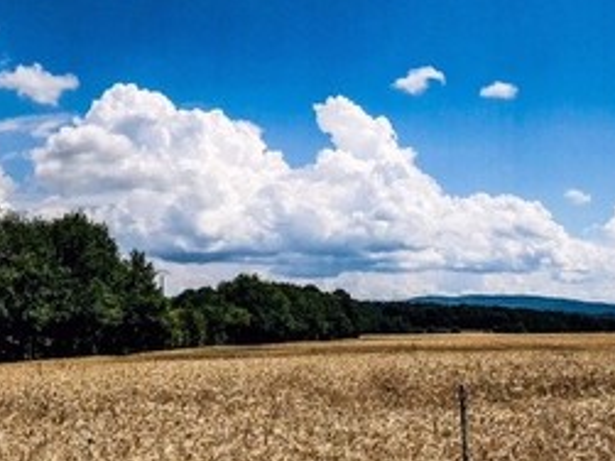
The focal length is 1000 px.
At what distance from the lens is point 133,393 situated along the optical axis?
109ft

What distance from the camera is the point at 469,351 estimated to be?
65.5 m

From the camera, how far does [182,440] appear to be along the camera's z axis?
13644 millimetres

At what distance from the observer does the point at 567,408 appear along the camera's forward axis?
665 inches

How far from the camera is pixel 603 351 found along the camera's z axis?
6324 cm

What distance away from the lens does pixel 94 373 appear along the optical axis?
45.5 meters

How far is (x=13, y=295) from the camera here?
81468mm

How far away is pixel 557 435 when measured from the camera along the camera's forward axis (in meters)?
12.8

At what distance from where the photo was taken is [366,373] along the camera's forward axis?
38.1 meters

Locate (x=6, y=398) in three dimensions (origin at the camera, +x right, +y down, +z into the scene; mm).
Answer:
(-8366, 4988, 31563)
